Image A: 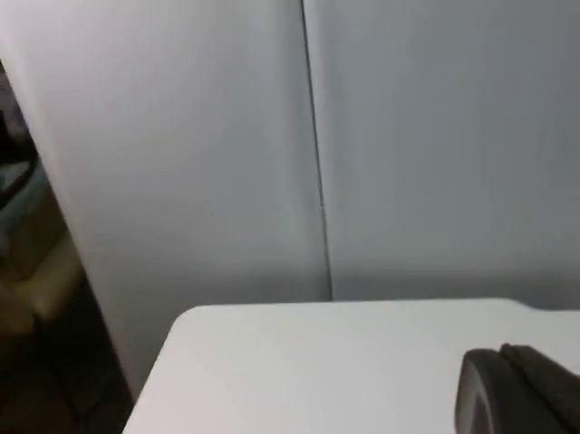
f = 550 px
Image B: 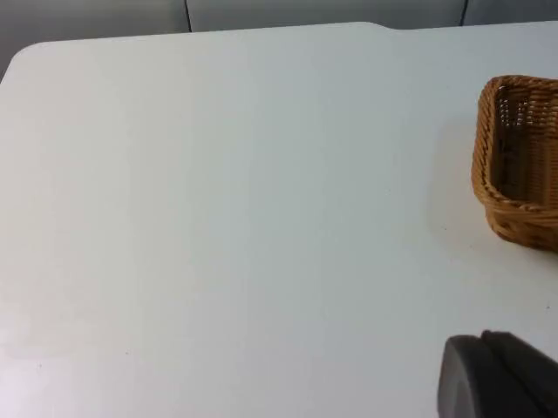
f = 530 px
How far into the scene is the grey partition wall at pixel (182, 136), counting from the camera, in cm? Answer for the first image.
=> 74.6 cm, roughly.
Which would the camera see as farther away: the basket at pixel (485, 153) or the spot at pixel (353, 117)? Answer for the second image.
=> The spot at pixel (353, 117) is further away.
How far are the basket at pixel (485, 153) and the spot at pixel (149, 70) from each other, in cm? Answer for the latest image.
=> About 43.5 cm, straight-line.
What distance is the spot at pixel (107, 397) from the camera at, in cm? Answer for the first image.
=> Around 191.0 cm.
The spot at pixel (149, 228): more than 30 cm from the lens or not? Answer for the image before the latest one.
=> yes
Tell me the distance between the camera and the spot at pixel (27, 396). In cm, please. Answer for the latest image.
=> Approximately 41.0 cm.
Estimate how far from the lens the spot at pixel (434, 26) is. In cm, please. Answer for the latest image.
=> I'd say 80.2 cm.
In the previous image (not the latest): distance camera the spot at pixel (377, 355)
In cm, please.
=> I'd estimate 71.6 cm.
